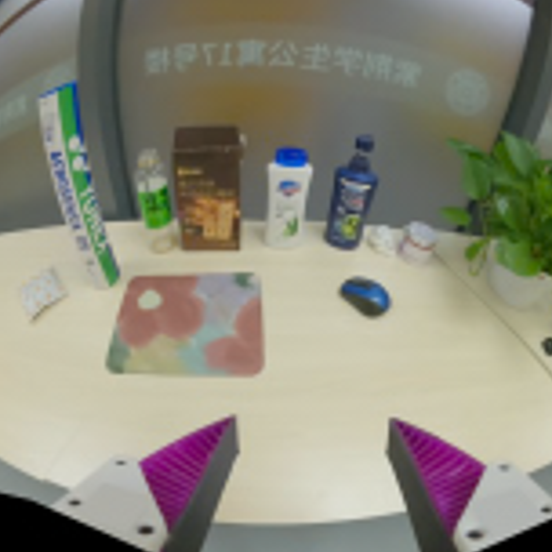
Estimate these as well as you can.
Is the green bottle seen at (154, 194) farther from the camera than the point at (368, 495)?
yes
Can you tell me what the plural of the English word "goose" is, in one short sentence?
The plural of "goose" is "geese".
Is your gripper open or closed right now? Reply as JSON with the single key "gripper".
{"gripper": "open"}
closer one? the point at (136, 303) / the point at (412, 455)
the point at (412, 455)
What's the distance to the mouse mat seen at (187, 325) from the camera position?
49.9 cm
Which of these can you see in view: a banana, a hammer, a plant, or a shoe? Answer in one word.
Plant
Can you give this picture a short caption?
Assorted items on a pale tabletop
